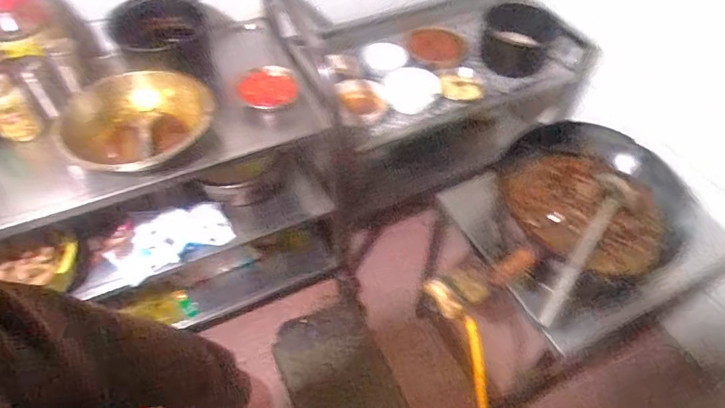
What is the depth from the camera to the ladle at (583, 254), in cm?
88.6
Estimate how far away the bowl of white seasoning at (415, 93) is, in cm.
127.2
